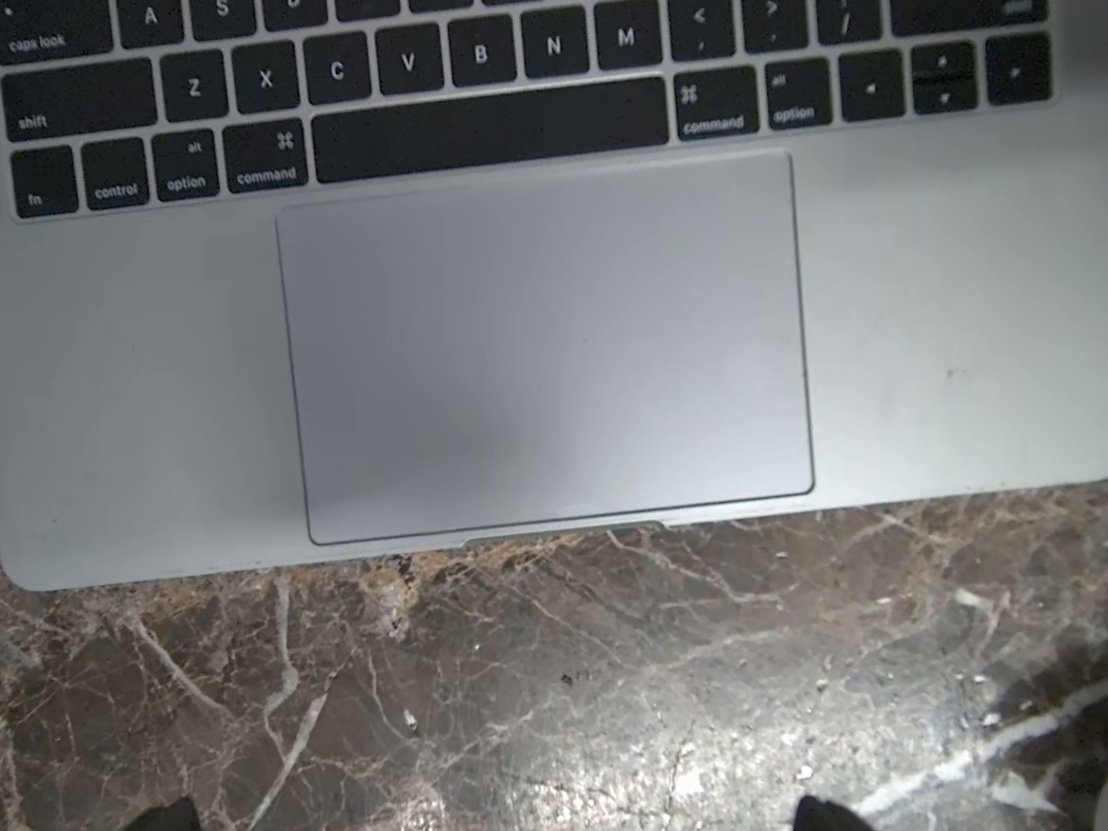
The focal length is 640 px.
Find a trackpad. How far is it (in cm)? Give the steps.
Position in the image: (544, 334)
Opposite edges: (293, 372), (801, 321)
Apparent size = √((801 − 293)² + (372 − 321)²) = 511 px
True size ≈ 13.7 cm
Depth = focal length × true size ÷ apparent size = 640 × 13.7 ÷ 511 = 17.2 cm
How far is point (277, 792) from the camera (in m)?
0.185
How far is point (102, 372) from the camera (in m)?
0.175
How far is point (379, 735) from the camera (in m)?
0.184
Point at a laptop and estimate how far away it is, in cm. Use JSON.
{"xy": [467, 227], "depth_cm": 17.0}
